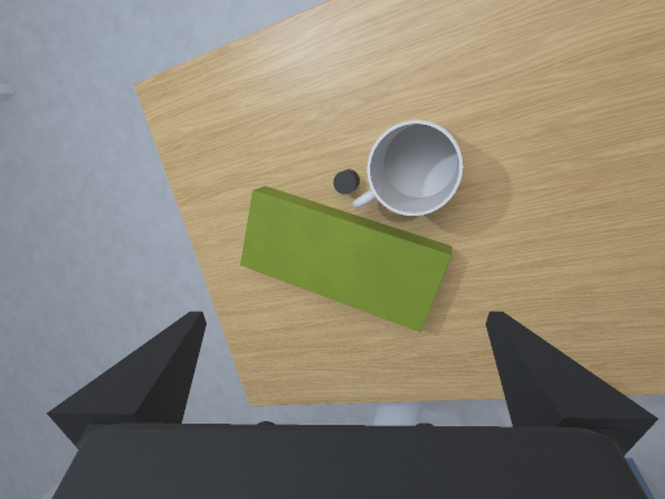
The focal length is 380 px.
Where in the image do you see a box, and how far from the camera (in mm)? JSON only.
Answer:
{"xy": [344, 256], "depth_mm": 471}

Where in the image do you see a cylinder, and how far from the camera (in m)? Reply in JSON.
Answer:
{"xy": [346, 181], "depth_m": 0.457}

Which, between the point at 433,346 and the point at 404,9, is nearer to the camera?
the point at 404,9

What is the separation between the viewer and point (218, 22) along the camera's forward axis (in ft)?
3.816

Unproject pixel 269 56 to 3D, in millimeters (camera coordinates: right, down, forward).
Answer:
(-77, -237, 462)

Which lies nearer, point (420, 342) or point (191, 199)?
point (420, 342)

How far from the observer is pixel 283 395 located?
0.619m

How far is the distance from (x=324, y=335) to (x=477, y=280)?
0.764 ft

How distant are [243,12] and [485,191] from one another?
1.050 meters

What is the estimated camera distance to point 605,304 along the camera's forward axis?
43.6 centimetres

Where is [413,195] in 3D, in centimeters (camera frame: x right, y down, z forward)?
(9.9, -6.6, 45.8)

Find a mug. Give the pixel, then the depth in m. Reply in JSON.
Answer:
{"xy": [413, 168], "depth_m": 0.449}

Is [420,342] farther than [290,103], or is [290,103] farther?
[420,342]

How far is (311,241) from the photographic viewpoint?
47.8 cm

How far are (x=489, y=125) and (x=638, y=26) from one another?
15.0 cm

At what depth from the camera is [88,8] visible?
4.181 feet

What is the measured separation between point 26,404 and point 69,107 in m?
1.724

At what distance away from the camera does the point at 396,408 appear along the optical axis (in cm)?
71.8

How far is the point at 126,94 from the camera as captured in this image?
52.42 inches

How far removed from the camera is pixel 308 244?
1.577 feet
